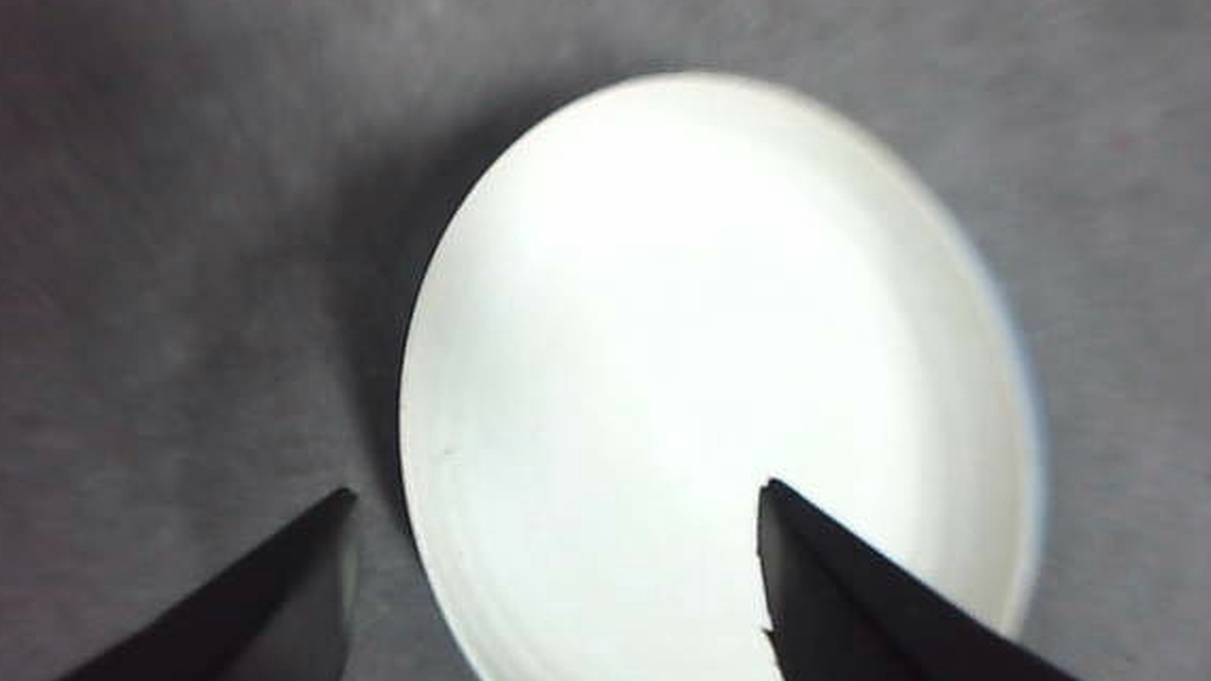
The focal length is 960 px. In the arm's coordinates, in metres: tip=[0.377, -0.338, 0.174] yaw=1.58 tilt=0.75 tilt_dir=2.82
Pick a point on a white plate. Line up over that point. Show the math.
White plate: at (697, 294)
Going straight down, the gripper lands at: (424, 566)
Error right in the picture ≈ 0.084 m
Error up in the picture ≈ 0.082 m
Picture right, in the arm's axes = (cos(yaw), sin(yaw)) = (cos(1.58), sin(1.58)) = (-0.009, 1.000)
Picture up, in the arm's axes = (-sin(yaw), cos(yaw)) = (-1.000, -0.009)
Move = error right × picture right + error up × picture up = 0.084 × (-0.009, 1.000) + 0.082 × (-1.000, -0.009) = (-0.083, 0.083) m
New position = tip + move = (0.377, -0.338) + (-0.083, 0.083) = (0.294, -0.255) m
Length of the move = √((-0.083)² + 0.083²) = 0.117 m
Lined up already (within 0.02 m)? 0.117 ≥ 0.02, so no
